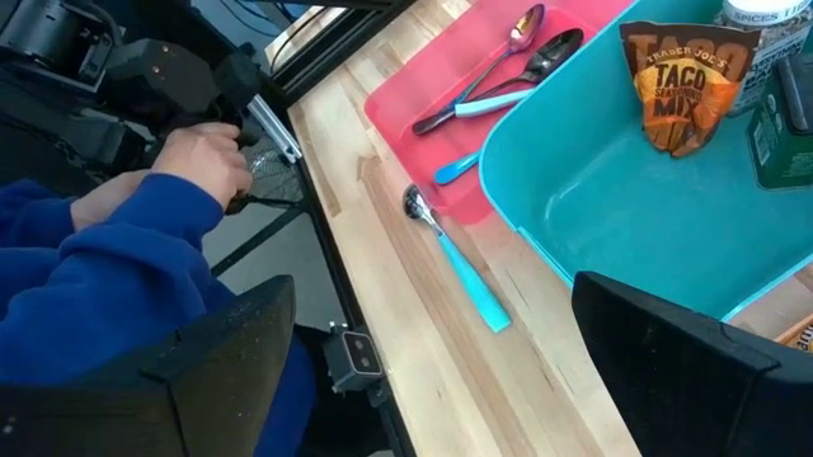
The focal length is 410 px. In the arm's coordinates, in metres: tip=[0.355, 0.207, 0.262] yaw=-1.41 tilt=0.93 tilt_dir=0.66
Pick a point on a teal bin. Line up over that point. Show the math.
Teal bin: at (633, 215)
Spot straight below the gripper: (603, 371)
Gap right in the picture ≈ 0.044 m
Gap up in the picture ≈ 0.123 m
Picture right, in the arm's axes = (cos(yaw), sin(yaw)) = (cos(-1.41), sin(-1.41)) = (0.160, -0.987)
Picture up, in the arm's axes = (-sin(yaw), cos(yaw)) = (0.987, 0.160)
Move = gap right * picture right + gap up * picture up = 0.044 * (0.160, -0.987) + 0.123 * (0.987, 0.160) = (0.128, -0.024) m
Goal = tip + move = (0.355, 0.207) + (0.128, -0.024) = (0.483, 0.183) m
Distance to move = sqrt(0.128^2 + (-0.024)^2) = 0.130 m
Already lined up (within 0.02 m)? 0.130 >= 0.02, so no
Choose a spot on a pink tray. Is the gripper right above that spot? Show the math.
Pink tray: at (436, 75)
Spot straight below the gripper: (603, 371)
Gap right in the picture ≈ -0.123 m
Gap up in the picture ≈ 0.341 m
Picture right, in the arm's axes = (cos(yaw), sin(yaw)) = (cos(-1.41), sin(-1.41)) = (0.160, -0.987)
Picture up, in the arm's axes = (-sin(yaw), cos(yaw)) = (0.987, 0.160)
Move = gap right * picture right + gap up * picture up = -0.123 * (0.160, -0.987) + 0.341 * (0.987, 0.160) = (0.317, 0.176) m
Goal = tip + move = (0.355, 0.207) + (0.317, 0.176) = (0.672, 0.383) m
Distance to move = sqrt(0.317^2 + 0.176^2) = 0.363 m
Lined up (within 0.02 m)? 0.363 >= 0.02, so no
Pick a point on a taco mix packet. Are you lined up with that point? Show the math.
Taco mix packet: at (690, 59)
Spot straight below the gripper: (603, 371)
Gap right in the picture ≈ 0.101 m
Gap up in the picture ≈ 0.191 m
Picture right, in the arm's axes = (cos(yaw), sin(yaw)) = (cos(-1.41), sin(-1.41)) = (0.160, -0.987)
Picture up, in the arm's axes = (-sin(yaw), cos(yaw)) = (0.987, 0.160)
Move = gap right * picture right + gap up * picture up = 0.101 * (0.160, -0.987) + 0.191 * (0.987, 0.160) = (0.205, -0.069) m
Goal = tip + move = (0.355, 0.207) + (0.205, -0.069) = (0.560, 0.138) m
Distance to move = sqrt(0.205^2 + (-0.069)^2) = 0.216 m
Lined up (within 0.02 m)? 0.216 >= 0.02, so no
